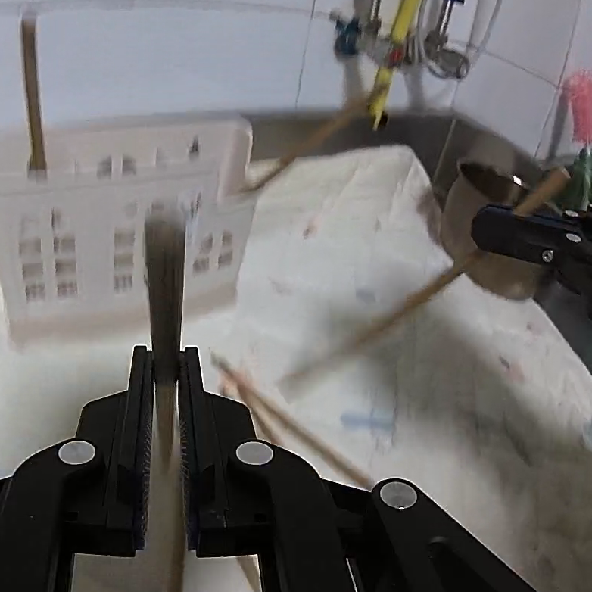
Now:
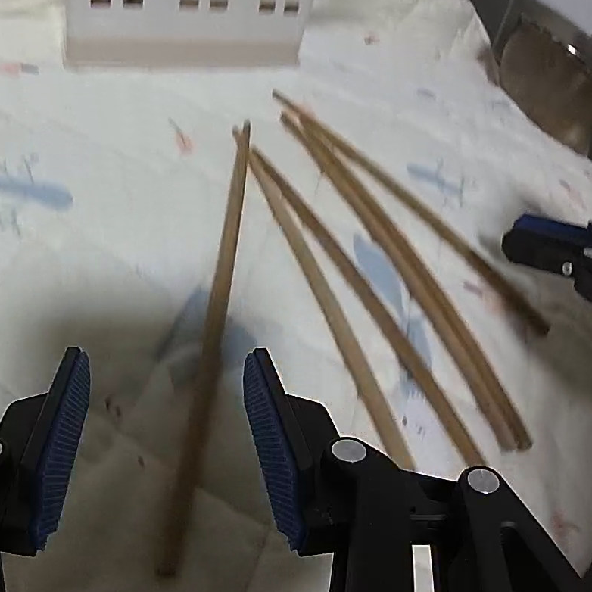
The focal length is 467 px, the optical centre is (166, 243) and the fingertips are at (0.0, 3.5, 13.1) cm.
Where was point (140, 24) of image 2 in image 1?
[77, 306]
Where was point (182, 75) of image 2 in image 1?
[124, 344]
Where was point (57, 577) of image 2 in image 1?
out of view
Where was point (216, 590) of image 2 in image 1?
out of view
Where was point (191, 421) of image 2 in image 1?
out of view
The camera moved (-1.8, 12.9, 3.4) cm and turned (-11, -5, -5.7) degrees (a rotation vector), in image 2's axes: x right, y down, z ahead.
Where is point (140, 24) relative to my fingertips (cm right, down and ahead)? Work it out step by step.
In image 1: (77, 306)
Lens distortion: too large to triangulate
Estimated depth ≈ 30.1 cm
Right of the camera ≈ -1.8 cm
Down from the camera ≈ -15.3 cm
Offset = (right, down, depth) − fingertips = (-1.8, -15.3, 30.1) − (0.0, 3.5, 13.1) = (-1.8, -18.8, 17.0) cm
Would closing now pinch that exact spot? no
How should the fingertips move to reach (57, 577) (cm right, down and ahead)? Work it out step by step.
In image 1: out of view, so can't triangulate
Estimated depth ≈ 11.4 cm
Right of the camera ≈ -3.4 cm
Down from the camera ≈ 10.3 cm
Offset = (right, down, depth) − fingertips = (-3.4, 10.3, 11.4) − (0.0, 3.5, 13.1) = (-3.4, 6.8, -1.7) cm
Would closing now pinch that exact spot? no
